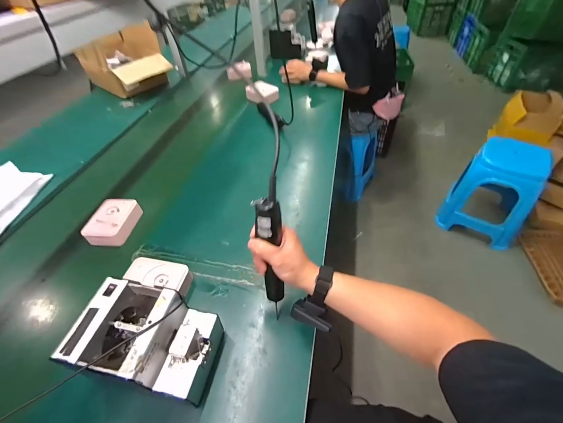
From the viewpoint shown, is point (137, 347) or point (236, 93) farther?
point (236, 93)

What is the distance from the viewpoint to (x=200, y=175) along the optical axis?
846 mm

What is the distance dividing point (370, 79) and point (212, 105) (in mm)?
919

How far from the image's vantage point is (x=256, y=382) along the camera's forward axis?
1.549ft

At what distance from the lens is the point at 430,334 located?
360 mm

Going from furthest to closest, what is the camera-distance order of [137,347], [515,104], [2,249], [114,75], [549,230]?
[515,104] → [549,230] → [114,75] → [2,249] → [137,347]

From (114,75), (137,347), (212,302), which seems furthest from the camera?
(114,75)

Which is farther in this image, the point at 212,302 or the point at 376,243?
the point at 376,243

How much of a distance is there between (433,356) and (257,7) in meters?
1.354

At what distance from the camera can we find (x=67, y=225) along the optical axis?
0.934m

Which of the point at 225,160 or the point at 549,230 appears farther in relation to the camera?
the point at 549,230

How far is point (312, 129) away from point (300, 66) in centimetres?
28.1

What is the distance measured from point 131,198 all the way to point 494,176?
61.32 inches

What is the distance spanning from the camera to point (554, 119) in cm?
159.4

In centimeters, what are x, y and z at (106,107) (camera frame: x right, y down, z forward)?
(-78.3, -46.4, 119.4)

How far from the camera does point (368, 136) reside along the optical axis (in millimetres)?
1481

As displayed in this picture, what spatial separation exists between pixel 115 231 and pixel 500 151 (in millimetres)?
1613

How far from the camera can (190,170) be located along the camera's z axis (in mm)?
841

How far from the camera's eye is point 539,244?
1.357 meters

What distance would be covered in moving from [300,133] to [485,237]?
1.145 meters

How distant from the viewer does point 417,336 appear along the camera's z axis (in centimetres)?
36.7

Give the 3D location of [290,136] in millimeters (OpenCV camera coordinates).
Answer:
(43, -370, 1320)

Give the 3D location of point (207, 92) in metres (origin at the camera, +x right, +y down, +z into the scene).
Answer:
(-0.434, -0.697, 1.565)
